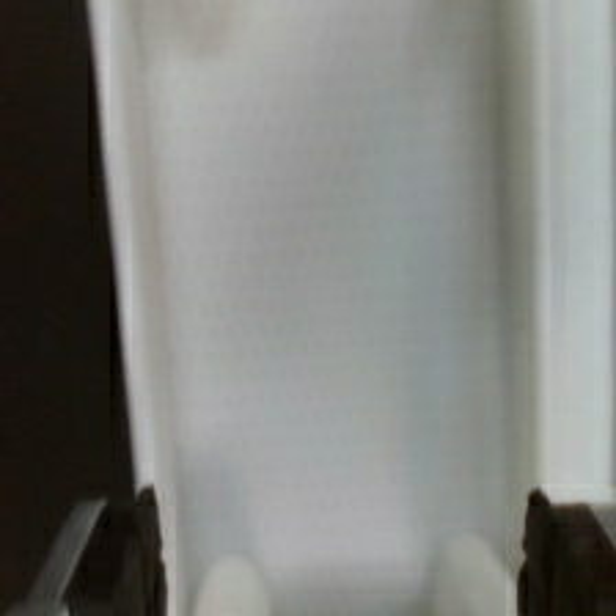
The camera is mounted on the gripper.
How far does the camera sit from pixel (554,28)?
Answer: approx. 14.8 cm
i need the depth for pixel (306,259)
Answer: approx. 17.7 cm
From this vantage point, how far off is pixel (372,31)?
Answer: approx. 17.0 cm
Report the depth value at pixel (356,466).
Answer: approx. 18.5 cm
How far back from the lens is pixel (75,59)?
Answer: approx. 16.7 cm
